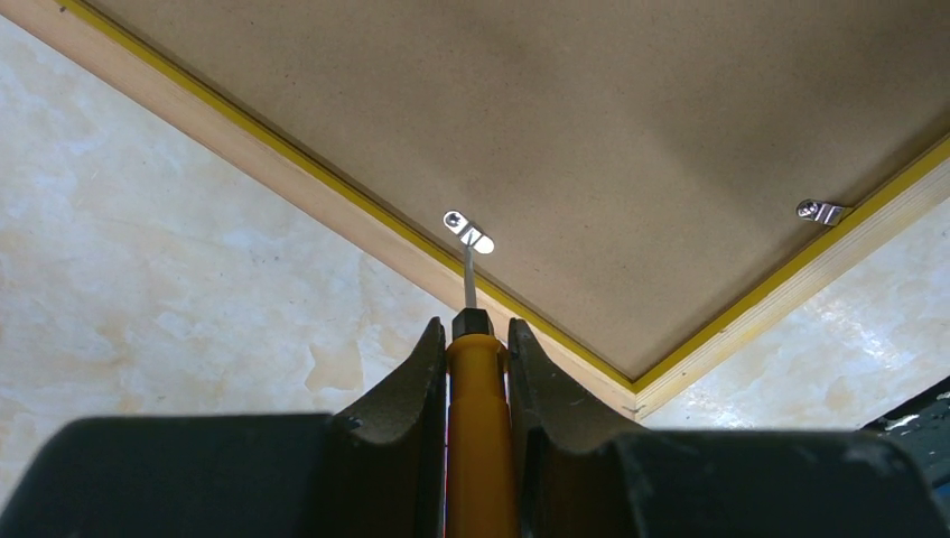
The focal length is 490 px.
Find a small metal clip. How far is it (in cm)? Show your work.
Position in the image: (819, 212)
Edge pixels: (797, 206), (842, 217)
Apparent size = sqrt((842 - 797)**2 + (217 - 206)**2) = 46 px
Real size ~ 1.8 cm
Distance from the camera = focal length * real size / apparent size = 490 * 1.8 / 46 = 19.2 cm
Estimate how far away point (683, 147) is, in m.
0.175
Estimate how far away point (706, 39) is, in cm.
15.7
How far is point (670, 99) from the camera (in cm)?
16.7
